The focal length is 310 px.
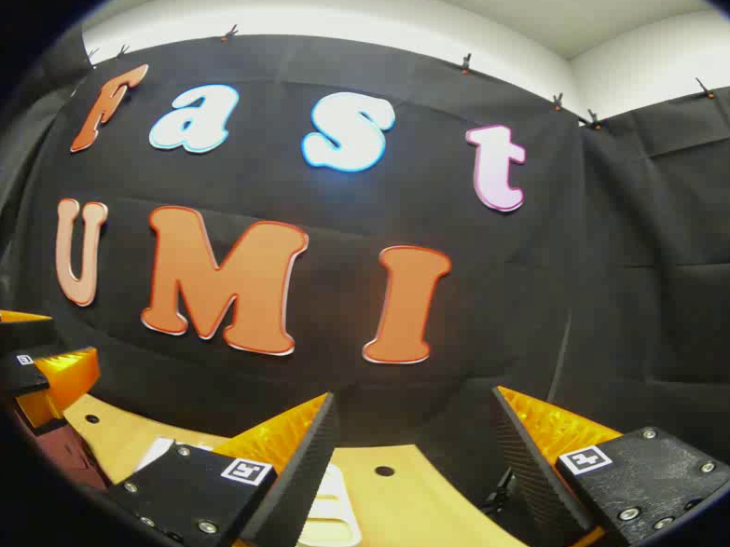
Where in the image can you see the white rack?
[330, 516]

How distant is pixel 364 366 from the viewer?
591 millimetres

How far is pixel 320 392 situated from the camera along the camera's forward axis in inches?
23.14

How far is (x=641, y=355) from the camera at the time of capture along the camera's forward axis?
46.2 cm

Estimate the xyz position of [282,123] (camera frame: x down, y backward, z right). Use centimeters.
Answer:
(-35.6, -54.7, -18.5)

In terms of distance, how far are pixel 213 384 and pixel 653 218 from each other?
113.7 cm

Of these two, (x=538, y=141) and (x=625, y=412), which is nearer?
(x=625, y=412)

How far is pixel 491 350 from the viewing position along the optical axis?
638 millimetres

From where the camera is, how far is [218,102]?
53.0 centimetres

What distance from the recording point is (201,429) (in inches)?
22.52

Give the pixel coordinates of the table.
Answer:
[419, 516]

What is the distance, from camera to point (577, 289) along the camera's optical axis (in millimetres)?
671

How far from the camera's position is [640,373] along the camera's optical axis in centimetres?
45.4

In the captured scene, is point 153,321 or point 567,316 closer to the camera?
point 153,321

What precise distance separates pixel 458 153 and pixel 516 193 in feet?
0.57

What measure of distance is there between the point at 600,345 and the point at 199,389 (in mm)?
984

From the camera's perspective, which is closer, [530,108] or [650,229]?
[650,229]

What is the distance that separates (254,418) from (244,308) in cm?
30.6

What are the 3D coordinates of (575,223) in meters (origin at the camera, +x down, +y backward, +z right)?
(-0.153, -0.658, 0.569)
